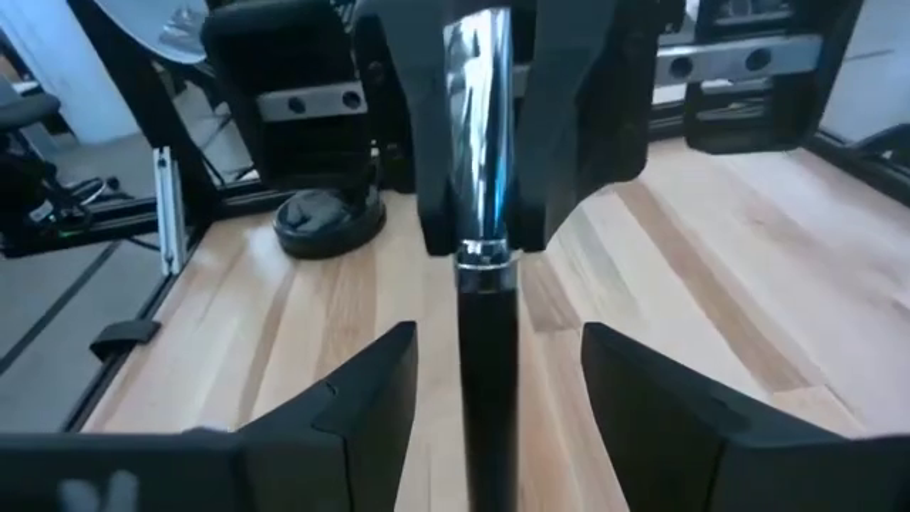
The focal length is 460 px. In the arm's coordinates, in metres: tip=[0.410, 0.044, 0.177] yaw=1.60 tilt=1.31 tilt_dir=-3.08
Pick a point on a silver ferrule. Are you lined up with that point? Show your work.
Silver ferrule: at (478, 34)
Spot straight below the gripper: (500, 337)
Offset right in the image ~ 0.001 m
Offset up in the image ~ 0.012 m
Image right, in the arm's axes = (cos(yaw), sin(yaw)) = (cos(1.60), sin(1.60)) = (-0.029, 1.000)
Image up, in the arm's axes = (-sin(yaw), cos(yaw)) = (-1.000, -0.029)
Move = offset right * image right + offset up * image up = 0.001 * (-0.029, 1.000) + 0.012 * (-1.000, -0.029) = (-0.012, 0.001) m
New position = tip + move = (0.410, 0.044) + (-0.012, 0.001) = (0.398, 0.045) m
Length of the move = sqrt((-0.012)**2 + 0.001**2) = 0.012 m
Lined up (within 0.02 m)? 0.012 < 0.02, so yes
